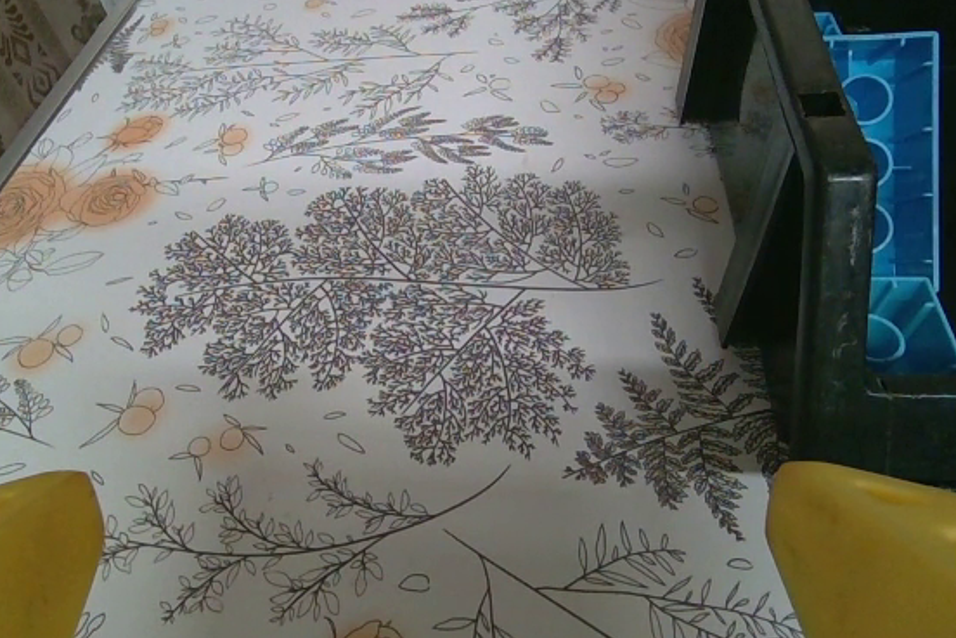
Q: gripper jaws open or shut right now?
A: Open
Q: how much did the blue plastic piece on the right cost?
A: Can't tell the price of the blue plastic piece from a photo.
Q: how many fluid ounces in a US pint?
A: There are 16 US fluid ounces in a US pint.
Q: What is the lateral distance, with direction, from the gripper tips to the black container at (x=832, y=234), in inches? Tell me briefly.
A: Roughly 2.8 inches right.
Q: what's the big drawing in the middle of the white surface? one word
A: Plant
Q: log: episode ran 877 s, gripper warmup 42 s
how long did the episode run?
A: The episode ran 877 s.
